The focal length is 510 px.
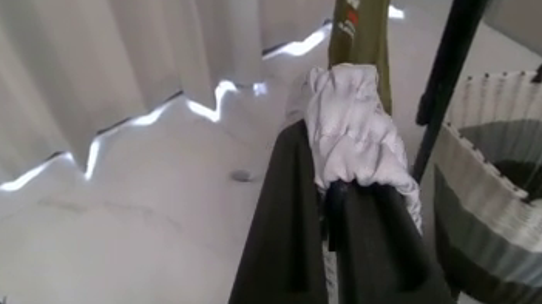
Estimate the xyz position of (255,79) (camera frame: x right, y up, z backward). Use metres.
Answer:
(-0.047, 0.236, -1.639)

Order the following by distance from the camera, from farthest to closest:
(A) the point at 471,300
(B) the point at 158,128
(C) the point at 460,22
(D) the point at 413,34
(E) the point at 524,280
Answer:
(D) the point at 413,34
(B) the point at 158,128
(A) the point at 471,300
(E) the point at 524,280
(C) the point at 460,22

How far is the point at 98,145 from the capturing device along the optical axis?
4.951 ft

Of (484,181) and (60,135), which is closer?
(484,181)

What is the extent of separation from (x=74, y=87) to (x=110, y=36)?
0.172 meters

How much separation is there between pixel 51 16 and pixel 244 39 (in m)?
0.558

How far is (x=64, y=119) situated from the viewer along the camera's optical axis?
131.9cm

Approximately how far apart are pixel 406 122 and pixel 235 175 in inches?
21.57

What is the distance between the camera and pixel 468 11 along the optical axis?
71.5cm

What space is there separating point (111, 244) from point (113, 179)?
20.8cm

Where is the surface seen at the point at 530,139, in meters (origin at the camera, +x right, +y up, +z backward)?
(0.592, 0.028, -1.129)

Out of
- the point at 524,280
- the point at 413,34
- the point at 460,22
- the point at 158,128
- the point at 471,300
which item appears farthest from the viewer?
the point at 413,34

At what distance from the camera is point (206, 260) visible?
1.273 m

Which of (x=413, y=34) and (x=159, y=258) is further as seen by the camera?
(x=413, y=34)

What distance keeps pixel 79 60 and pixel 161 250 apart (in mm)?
525

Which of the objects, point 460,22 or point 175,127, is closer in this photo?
point 460,22

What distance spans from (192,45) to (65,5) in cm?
36.0

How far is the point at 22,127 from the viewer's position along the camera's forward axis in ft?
4.289

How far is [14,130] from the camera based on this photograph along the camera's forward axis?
4.263 feet

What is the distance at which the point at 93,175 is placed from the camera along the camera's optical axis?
1.447m

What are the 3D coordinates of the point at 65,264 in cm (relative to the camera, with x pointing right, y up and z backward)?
(-52.1, -28.8, -127.6)

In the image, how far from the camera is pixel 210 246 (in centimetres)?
129.7

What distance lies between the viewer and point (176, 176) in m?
1.434
